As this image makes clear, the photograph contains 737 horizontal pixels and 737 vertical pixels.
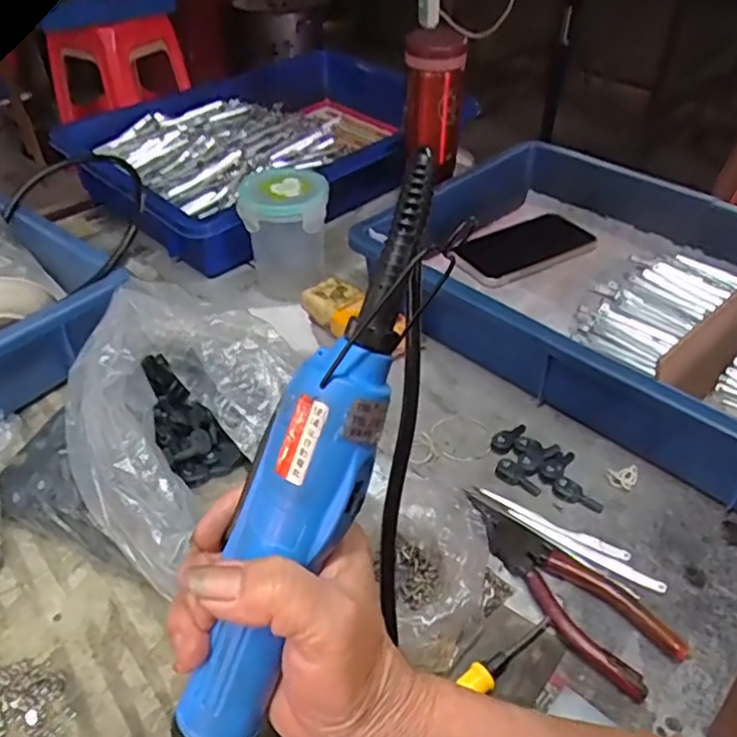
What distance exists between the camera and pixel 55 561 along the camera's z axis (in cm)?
40.8

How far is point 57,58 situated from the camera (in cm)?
176.6

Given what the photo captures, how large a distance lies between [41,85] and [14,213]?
5.827ft

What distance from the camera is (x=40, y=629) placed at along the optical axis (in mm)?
375

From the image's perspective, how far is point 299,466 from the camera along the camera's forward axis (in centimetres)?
22.1

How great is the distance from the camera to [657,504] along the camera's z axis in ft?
1.422

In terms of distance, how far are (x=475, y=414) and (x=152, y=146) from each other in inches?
17.76

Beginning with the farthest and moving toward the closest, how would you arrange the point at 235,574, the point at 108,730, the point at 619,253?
the point at 619,253, the point at 108,730, the point at 235,574

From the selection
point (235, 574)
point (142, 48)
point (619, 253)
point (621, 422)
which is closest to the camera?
point (235, 574)

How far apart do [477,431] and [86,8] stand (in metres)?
1.708

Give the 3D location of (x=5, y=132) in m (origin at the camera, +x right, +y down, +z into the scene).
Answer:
(-1.045, -0.681, 1.856)

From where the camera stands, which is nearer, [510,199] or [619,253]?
[619,253]

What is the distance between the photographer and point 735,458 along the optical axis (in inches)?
15.48

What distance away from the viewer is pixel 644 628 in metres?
0.367

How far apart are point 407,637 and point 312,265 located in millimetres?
369

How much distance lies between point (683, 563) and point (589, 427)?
0.116 metres

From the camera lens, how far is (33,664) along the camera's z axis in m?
0.358

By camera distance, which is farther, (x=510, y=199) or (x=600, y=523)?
(x=510, y=199)

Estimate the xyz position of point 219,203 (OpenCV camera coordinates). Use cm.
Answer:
(-14.3, -15.8, 61.6)

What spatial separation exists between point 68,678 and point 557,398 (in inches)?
14.41

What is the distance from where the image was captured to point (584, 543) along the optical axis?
0.412 m

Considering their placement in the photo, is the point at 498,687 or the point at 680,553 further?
the point at 680,553

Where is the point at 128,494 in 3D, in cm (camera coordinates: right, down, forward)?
(-13.6, 7.1, 36.5)
